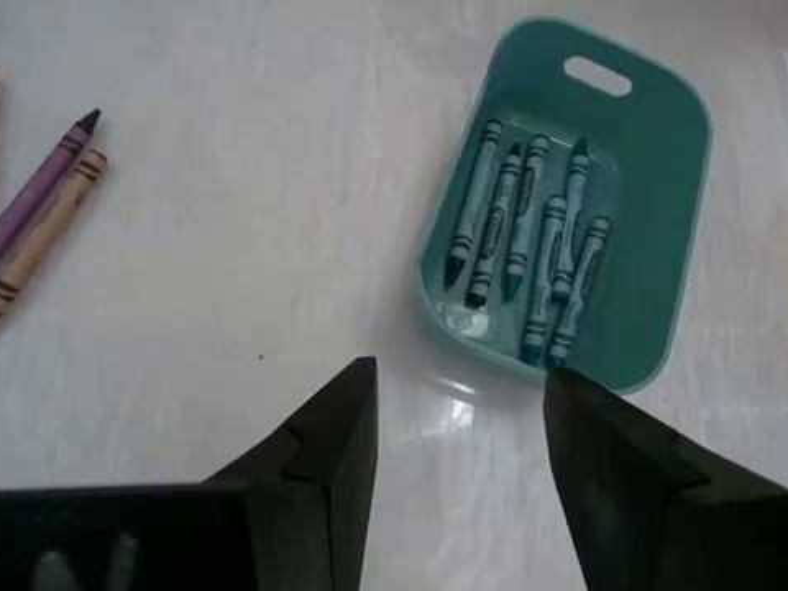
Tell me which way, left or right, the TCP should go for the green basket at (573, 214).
right
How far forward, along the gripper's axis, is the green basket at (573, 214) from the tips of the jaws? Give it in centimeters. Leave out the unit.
17.2
